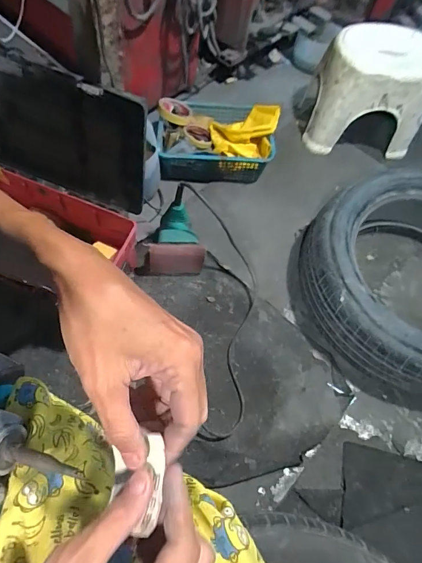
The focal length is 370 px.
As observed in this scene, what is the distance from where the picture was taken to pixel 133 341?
21.2cm

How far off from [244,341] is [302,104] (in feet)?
2.823

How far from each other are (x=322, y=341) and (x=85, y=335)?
735mm

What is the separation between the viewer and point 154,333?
0.217 meters

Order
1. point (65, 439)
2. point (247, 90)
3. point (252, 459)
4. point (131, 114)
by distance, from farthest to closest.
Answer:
point (247, 90) → point (252, 459) → point (131, 114) → point (65, 439)

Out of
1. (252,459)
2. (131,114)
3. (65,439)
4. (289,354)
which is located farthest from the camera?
(289,354)

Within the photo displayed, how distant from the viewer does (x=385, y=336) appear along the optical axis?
0.692 metres

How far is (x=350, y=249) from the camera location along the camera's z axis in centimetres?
79.8

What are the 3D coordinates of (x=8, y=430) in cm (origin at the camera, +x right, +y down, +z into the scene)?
(-17.1, 12.6, 28.5)

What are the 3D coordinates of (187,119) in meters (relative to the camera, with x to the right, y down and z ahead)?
(-0.069, -0.440, 1.067)

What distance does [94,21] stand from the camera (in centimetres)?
54.0

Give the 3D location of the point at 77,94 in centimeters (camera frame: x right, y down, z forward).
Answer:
(-20.4, -28.0, 57.6)

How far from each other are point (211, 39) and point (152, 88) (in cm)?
21.5

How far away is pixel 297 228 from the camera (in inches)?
39.07

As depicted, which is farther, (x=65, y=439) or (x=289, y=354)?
(x=289, y=354)

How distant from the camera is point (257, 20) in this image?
1.219 m

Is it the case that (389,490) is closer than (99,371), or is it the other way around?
(99,371)

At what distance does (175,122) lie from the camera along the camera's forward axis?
1049mm

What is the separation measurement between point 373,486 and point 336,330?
30.4cm

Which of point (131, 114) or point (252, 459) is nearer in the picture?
point (131, 114)

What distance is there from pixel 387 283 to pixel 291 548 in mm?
667

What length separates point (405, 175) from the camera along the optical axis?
2.994 ft

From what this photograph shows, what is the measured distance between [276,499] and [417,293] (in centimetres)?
59.8
